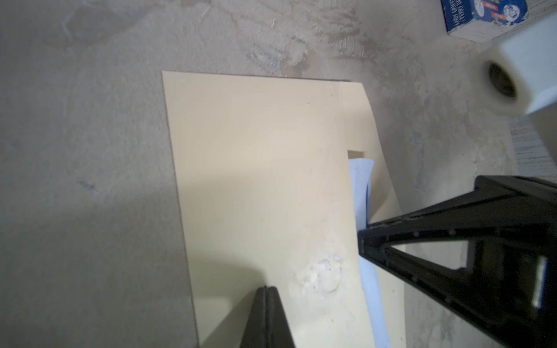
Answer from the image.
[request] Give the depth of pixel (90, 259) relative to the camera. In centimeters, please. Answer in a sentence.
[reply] It's roughly 7.1 cm from the lens.
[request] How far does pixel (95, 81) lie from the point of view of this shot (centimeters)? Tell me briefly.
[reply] Approximately 7.7 cm.
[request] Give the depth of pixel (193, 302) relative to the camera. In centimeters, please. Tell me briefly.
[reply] 8.5 cm from the camera.
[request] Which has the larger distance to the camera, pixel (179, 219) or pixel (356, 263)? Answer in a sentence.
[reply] Pixel (356, 263) is the farther one.
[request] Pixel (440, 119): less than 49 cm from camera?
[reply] Yes
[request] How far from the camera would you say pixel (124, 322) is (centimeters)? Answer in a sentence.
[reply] It's about 7.4 cm away.
